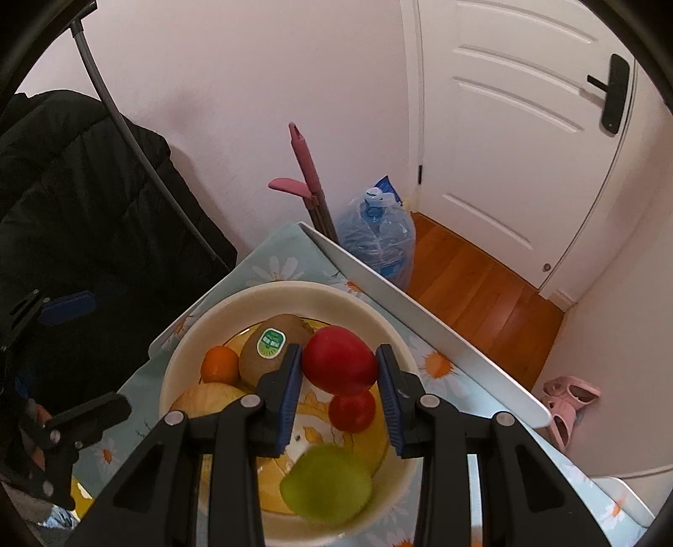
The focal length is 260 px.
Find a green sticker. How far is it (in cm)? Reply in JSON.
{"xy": [269, 354], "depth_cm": 16.1}
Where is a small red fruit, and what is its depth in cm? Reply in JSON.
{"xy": [351, 410], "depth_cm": 14.6}
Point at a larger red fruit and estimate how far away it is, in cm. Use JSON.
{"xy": [339, 360], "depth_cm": 10.6}
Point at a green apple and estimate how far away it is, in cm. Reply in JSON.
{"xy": [326, 484], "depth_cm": 10.4}
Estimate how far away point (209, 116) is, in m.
0.445
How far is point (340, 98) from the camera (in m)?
0.645
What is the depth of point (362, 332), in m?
0.185
